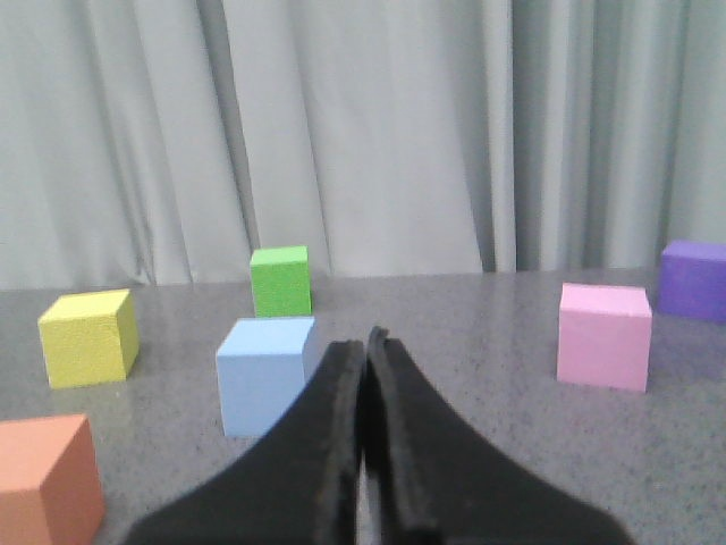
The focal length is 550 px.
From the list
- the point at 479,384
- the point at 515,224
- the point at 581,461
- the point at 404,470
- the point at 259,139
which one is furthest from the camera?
the point at 515,224

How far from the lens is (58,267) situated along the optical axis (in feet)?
2.467

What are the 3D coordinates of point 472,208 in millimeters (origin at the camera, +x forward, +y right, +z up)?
(717, 140, 50)

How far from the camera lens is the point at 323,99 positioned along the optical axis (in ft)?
2.297

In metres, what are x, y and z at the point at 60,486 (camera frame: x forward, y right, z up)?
(0.272, -0.147, -0.116)

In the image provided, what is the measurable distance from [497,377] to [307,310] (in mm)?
232

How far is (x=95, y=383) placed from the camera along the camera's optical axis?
18.72 inches

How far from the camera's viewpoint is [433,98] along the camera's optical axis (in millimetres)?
669

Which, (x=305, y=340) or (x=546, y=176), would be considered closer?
(x=305, y=340)

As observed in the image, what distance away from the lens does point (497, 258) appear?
72.9 cm

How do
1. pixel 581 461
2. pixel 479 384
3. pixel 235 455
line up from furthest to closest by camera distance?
pixel 479 384
pixel 235 455
pixel 581 461

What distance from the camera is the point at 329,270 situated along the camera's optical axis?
0.733 m

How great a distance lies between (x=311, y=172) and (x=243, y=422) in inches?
14.96

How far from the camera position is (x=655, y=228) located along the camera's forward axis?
0.724 m

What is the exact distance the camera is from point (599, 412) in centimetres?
39.3

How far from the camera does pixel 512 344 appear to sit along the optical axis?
50.6 centimetres

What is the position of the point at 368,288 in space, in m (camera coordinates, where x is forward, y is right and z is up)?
(0.682, 0.005, -0.051)

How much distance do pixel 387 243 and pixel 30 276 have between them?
1.594ft

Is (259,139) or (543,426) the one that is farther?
(259,139)

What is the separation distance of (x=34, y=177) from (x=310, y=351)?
1.725 feet

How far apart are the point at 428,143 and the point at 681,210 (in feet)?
1.119

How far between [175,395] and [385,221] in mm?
359

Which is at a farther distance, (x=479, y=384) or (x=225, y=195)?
(x=225, y=195)
